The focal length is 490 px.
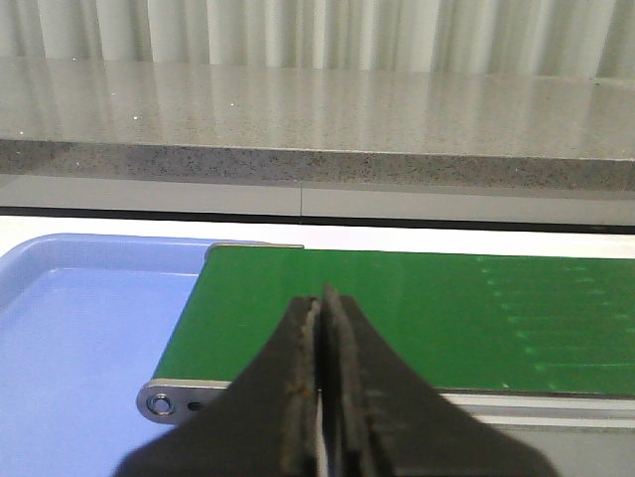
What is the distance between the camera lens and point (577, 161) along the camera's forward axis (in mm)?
542

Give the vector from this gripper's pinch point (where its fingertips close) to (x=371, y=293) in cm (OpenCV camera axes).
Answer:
(3.8, 2.0, 22.7)

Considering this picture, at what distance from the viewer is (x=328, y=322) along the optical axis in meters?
0.099

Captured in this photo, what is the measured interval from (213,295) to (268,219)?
263 millimetres

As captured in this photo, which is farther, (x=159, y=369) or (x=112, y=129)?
(x=112, y=129)

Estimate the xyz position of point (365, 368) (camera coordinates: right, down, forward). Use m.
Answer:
(0.008, 0.024, 0.079)

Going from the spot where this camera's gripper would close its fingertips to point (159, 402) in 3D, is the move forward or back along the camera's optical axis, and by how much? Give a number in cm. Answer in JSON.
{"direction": "forward", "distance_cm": 14.8}

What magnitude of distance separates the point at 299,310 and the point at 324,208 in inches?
18.91

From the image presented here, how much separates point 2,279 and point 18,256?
1.16 inches

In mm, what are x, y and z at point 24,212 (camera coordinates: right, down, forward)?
(-349, -8, 587)

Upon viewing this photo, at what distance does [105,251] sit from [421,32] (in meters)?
0.759

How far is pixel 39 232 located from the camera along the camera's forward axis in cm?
55.0

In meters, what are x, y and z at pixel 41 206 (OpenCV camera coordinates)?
(-0.329, -0.015, 0.586)

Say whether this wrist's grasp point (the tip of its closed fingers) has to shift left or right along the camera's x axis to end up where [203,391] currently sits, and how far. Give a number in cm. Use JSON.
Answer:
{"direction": "left", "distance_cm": 6.0}

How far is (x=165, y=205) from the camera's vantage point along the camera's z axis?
1.921ft

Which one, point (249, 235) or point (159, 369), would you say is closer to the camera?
point (159, 369)

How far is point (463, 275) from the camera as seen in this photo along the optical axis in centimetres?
36.7

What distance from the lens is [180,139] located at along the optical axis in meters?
0.561

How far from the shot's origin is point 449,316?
1.057 feet

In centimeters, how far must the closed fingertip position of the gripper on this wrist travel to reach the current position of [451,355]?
19.6

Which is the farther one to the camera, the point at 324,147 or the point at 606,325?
the point at 324,147

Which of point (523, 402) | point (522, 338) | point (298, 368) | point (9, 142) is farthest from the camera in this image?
point (9, 142)

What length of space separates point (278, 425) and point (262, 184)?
515 millimetres

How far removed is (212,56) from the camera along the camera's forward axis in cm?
97.6

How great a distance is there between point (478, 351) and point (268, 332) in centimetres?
12.7

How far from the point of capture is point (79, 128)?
583mm

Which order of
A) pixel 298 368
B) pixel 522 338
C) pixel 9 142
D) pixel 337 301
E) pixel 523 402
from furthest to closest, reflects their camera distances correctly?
pixel 9 142
pixel 522 338
pixel 523 402
pixel 337 301
pixel 298 368
